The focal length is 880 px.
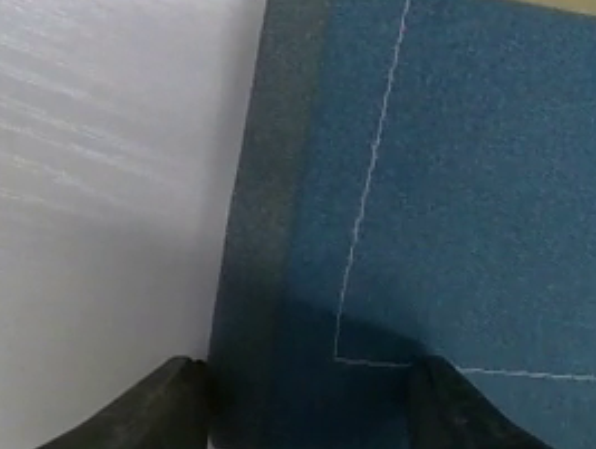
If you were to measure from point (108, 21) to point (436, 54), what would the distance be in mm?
51

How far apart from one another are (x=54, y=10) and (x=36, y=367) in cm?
5.9

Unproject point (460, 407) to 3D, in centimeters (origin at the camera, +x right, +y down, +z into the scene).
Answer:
(2.3, 2.6, 12.0)

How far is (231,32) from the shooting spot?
13.9 cm

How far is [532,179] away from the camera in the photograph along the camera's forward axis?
0.146m

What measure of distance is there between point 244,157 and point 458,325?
47mm

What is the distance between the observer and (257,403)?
0.500 feet

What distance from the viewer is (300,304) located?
149mm

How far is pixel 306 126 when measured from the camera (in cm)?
14.2

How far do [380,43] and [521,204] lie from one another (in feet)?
0.117

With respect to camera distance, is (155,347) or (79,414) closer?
(79,414)

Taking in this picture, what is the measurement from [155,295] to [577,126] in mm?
76

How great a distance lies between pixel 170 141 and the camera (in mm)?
142

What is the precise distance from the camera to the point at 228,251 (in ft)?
0.479

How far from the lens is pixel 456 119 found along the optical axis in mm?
143

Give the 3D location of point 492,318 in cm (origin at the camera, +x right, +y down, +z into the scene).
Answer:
(3.4, 1.6, 15.1)

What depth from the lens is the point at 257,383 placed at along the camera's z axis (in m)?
0.152

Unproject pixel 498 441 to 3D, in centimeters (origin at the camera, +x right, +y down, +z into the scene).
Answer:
(2.5, 2.7, 10.8)
